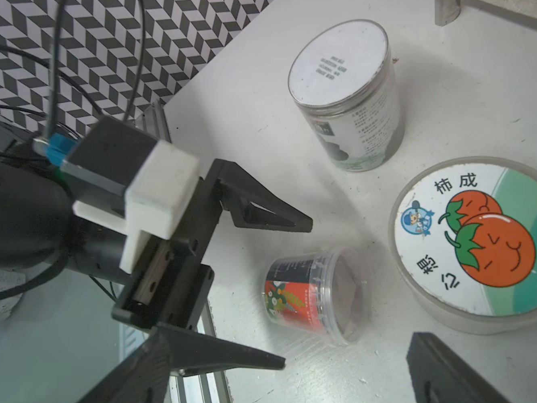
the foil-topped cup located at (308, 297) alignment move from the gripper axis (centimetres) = 2.5 right, 6.4 down
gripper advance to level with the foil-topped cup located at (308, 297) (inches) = 3.2
